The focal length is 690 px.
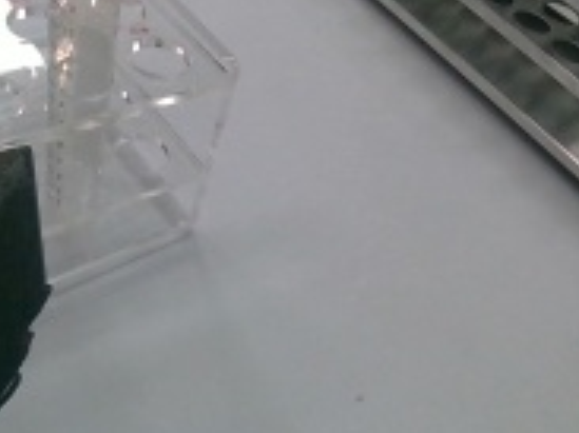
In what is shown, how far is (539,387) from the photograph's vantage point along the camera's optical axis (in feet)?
0.788

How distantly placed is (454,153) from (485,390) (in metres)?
0.116

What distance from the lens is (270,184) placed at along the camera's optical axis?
0.267 m

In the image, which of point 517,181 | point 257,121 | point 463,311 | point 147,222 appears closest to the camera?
point 147,222

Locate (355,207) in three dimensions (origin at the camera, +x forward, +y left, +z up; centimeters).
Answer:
(27.2, -2.6, 0.4)

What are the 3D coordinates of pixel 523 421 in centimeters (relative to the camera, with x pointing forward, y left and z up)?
(22.9, -7.5, -6.6)

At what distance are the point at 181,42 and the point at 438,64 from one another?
0.198 meters

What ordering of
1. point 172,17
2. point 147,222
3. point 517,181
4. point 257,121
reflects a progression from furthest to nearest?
point 517,181 > point 257,121 > point 147,222 > point 172,17

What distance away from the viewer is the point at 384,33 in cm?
36.2

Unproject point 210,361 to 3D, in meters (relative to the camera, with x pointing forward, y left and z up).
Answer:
(0.212, 0.024, -0.044)

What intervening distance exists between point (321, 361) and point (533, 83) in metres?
0.180

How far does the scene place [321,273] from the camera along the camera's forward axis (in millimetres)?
246

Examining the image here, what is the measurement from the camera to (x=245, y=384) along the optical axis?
0.210 m

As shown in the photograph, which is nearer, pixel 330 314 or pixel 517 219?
pixel 330 314

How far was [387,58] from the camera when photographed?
34.8cm

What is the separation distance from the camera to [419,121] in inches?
12.58

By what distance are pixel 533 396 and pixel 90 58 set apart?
0.179 meters

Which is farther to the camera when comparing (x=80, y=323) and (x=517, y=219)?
(x=517, y=219)

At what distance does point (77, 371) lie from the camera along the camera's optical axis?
7.76 inches

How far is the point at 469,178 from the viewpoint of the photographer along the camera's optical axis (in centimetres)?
30.3

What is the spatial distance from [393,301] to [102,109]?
126 millimetres

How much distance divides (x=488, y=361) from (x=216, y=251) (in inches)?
3.94

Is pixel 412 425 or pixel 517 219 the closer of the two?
pixel 412 425
